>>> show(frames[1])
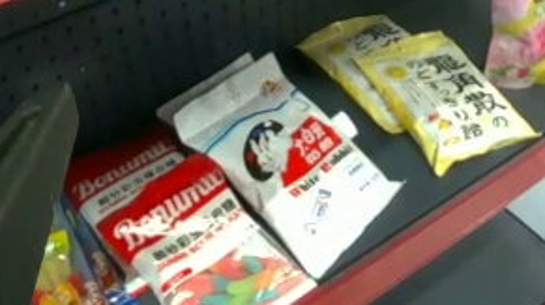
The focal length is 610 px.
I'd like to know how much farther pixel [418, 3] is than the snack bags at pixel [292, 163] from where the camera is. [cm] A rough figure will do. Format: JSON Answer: {"estimate_cm": 24}
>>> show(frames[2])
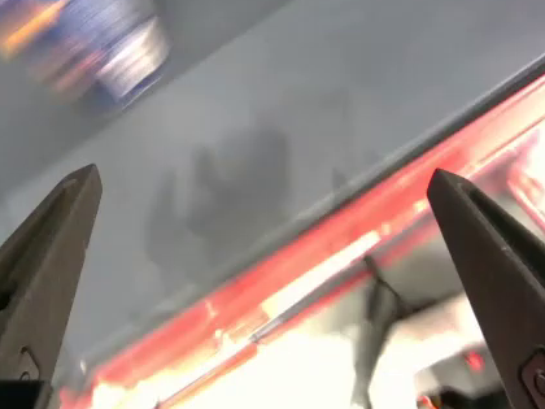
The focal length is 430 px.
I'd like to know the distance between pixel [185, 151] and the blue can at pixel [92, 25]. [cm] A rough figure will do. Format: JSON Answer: {"estimate_cm": 10}
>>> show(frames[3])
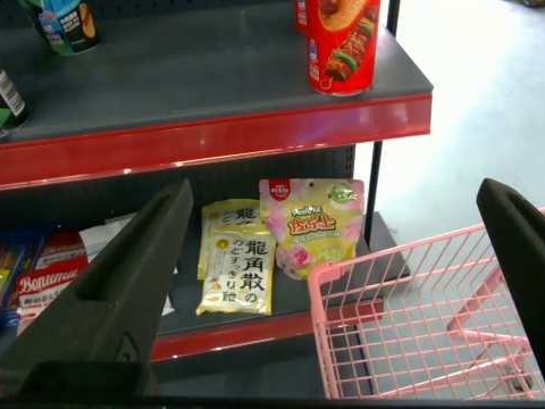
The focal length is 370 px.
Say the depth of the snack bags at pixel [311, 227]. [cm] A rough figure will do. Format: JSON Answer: {"estimate_cm": 63}
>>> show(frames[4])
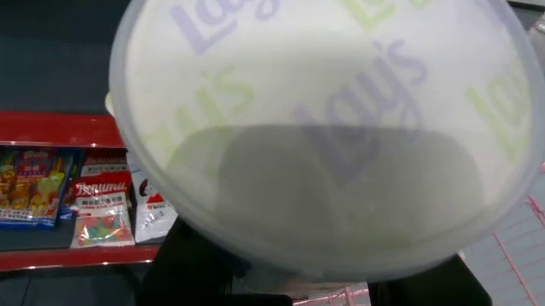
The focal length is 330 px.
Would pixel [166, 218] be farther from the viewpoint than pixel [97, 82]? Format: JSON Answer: {"estimate": true}
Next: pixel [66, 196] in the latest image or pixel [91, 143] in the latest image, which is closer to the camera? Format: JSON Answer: {"estimate": "pixel [91, 143] in the latest image"}
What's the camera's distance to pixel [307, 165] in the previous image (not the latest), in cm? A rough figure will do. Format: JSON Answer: {"estimate_cm": 81}
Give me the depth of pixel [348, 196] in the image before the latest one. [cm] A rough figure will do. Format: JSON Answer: {"estimate_cm": 59}
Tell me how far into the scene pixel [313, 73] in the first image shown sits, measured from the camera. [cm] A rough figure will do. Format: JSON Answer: {"estimate_cm": 76}
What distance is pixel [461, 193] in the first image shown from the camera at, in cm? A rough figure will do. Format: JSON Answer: {"estimate_cm": 63}
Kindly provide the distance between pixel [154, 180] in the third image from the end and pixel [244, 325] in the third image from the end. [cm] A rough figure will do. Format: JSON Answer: {"estimate_cm": 11}
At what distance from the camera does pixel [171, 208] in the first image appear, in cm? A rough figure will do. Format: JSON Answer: {"estimate_cm": 57}
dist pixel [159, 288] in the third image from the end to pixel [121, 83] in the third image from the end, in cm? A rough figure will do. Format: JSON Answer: {"estimate_cm": 14}
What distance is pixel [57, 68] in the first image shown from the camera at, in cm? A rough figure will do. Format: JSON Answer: {"estimate_cm": 62}
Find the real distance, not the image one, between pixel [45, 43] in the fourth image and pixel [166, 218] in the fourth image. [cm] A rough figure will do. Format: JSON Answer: {"estimate_cm": 42}
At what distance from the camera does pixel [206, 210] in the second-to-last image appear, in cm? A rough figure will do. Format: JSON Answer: {"estimate_cm": 83}
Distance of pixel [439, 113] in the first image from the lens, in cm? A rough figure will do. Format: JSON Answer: {"estimate_cm": 67}
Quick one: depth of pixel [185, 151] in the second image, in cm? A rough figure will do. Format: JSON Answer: {"estimate_cm": 28}
